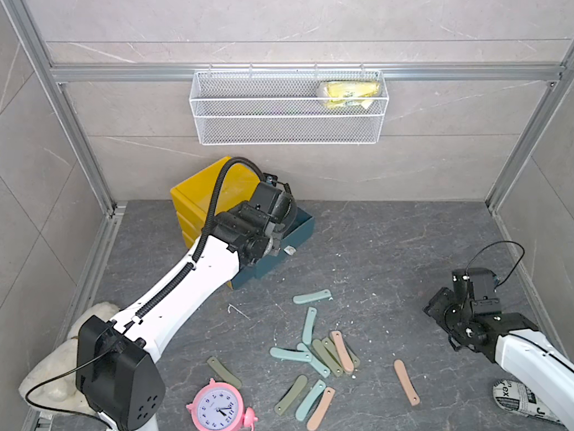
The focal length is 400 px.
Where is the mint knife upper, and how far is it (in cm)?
(304, 298), 101.6 cm
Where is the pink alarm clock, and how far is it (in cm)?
(218, 410), 82.2 cm
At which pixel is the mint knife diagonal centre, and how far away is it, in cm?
(301, 347), 93.3 cm
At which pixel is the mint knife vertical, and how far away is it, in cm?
(308, 328), 96.4 cm
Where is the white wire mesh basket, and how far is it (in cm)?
(317, 107), 91.4 cm
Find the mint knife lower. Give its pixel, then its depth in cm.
(302, 411), 84.4 cm
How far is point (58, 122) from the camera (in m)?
1.010
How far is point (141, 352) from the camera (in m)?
0.450
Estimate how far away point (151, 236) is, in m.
1.158
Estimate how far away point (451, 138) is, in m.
1.091
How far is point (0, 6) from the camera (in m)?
0.806
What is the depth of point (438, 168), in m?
1.168
